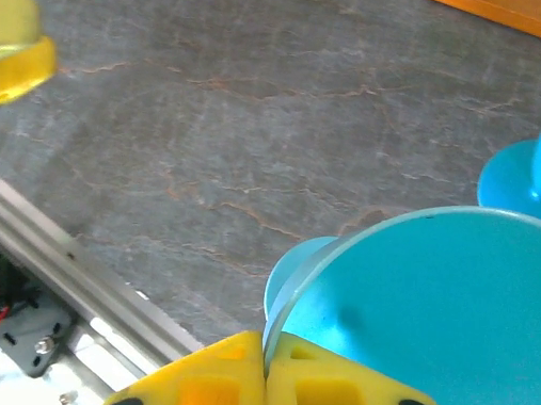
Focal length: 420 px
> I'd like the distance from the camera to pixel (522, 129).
29.2 cm
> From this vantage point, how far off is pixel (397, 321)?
12.1 cm
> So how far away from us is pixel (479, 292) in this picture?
10.9 cm
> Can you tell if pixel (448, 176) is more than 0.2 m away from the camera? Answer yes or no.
yes
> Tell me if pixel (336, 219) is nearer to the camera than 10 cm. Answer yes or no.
no
